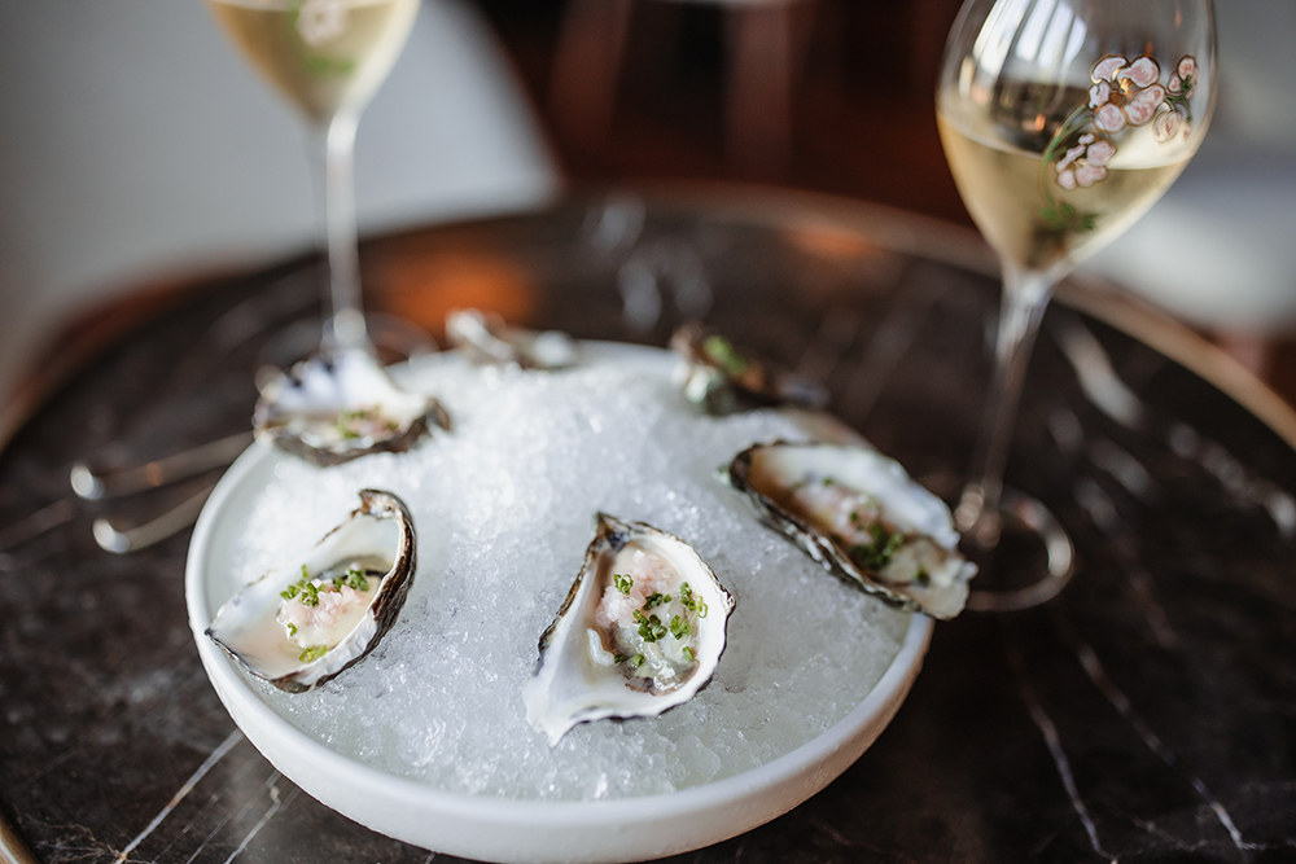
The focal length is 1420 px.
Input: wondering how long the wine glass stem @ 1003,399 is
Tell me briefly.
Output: Somewhere around 9.2 cm.
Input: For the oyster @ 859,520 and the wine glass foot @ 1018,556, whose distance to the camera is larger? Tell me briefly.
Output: The wine glass foot is further.
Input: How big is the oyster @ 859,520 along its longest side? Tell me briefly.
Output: That's around 7.3 cm.
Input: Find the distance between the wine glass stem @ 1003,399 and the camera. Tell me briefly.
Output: The wine glass stem @ 1003,399 sits about 47.6 cm away.
